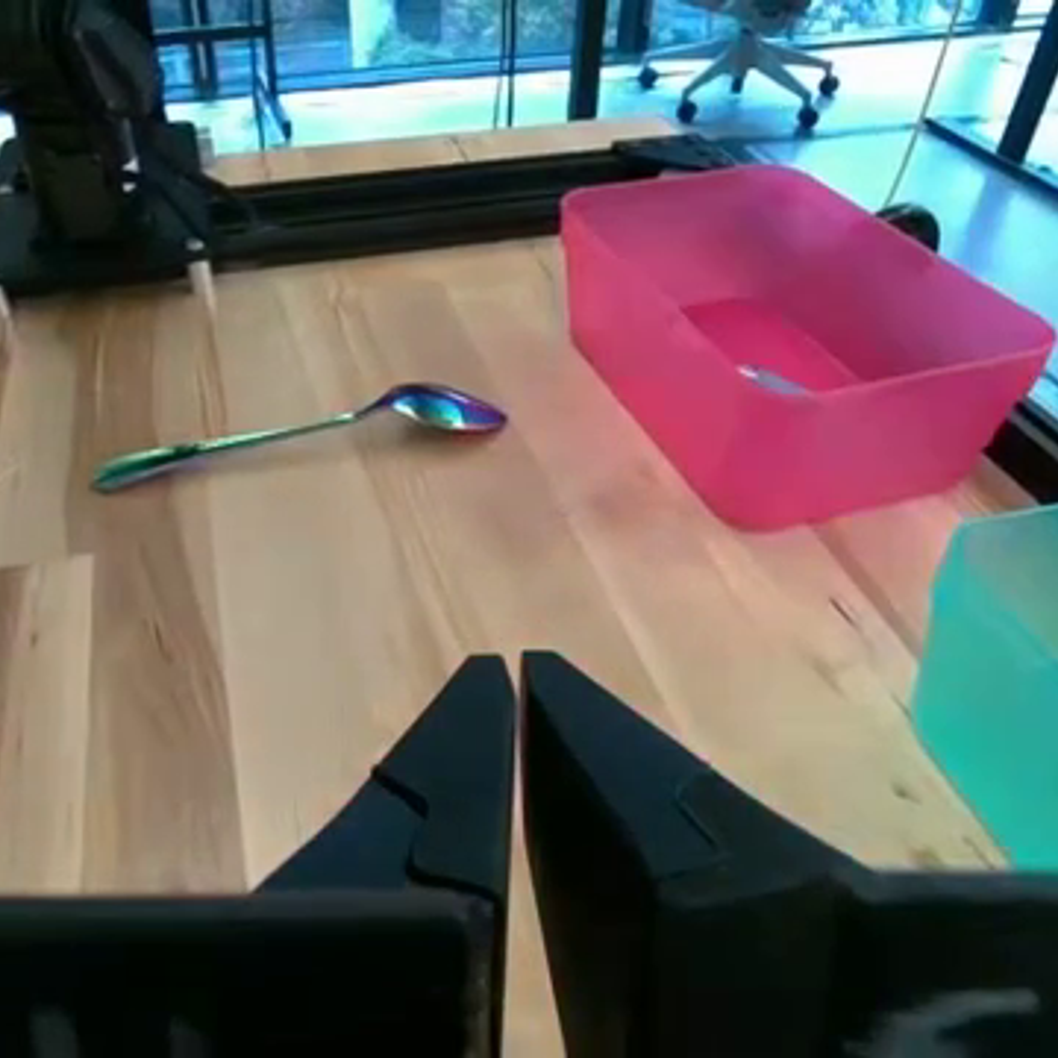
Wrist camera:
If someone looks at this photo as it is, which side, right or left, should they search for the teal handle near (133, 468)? Left
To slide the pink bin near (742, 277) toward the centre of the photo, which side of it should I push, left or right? Right
